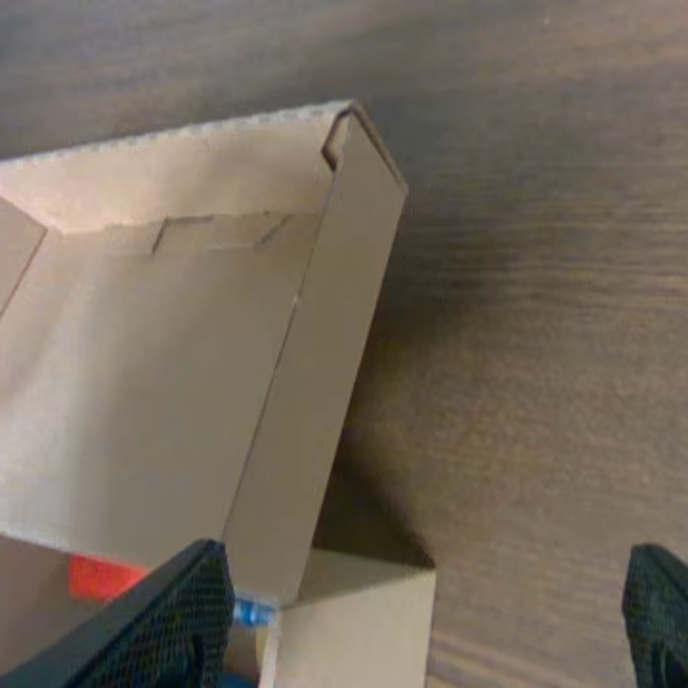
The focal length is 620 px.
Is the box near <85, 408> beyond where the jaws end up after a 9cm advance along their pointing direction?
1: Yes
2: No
1: Yes
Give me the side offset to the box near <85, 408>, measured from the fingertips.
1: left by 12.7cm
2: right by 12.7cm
1: left by 12.7cm
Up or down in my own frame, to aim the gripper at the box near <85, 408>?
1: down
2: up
1: down
